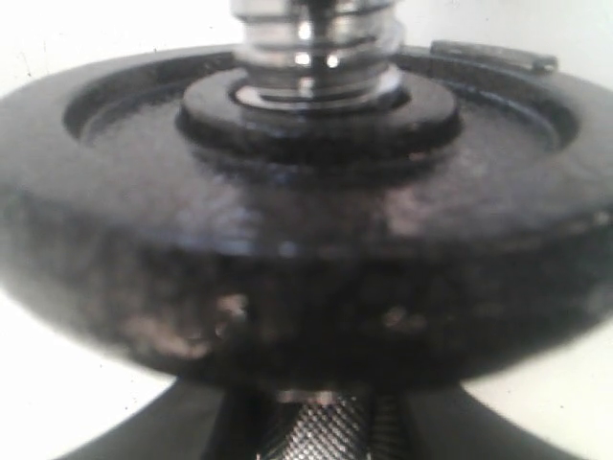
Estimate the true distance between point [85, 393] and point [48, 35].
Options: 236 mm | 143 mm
143 mm

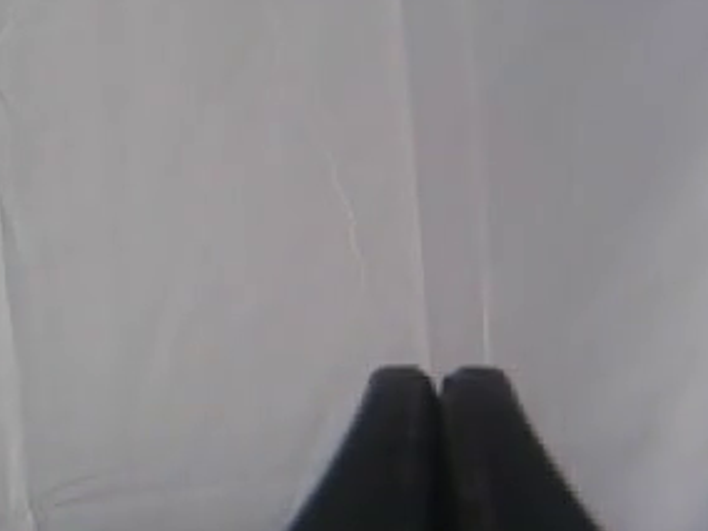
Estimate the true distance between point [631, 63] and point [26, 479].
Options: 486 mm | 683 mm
486 mm

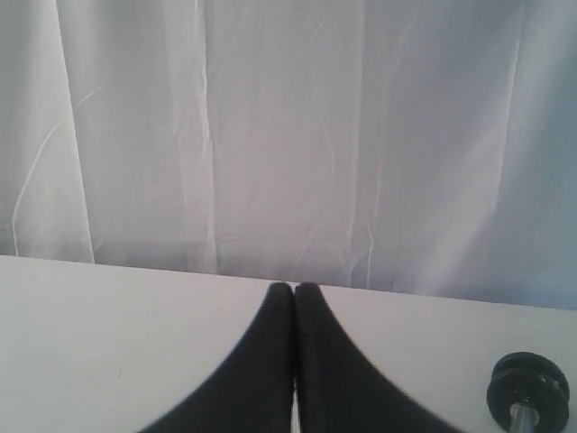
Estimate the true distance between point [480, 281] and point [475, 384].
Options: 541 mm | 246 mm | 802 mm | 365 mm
246 mm

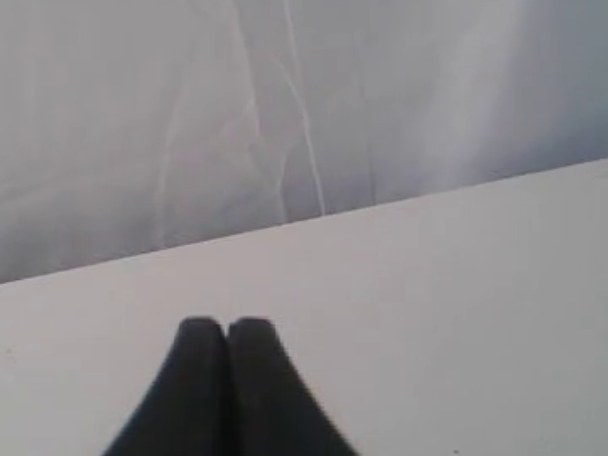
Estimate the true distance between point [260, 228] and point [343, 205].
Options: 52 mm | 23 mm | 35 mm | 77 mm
77 mm

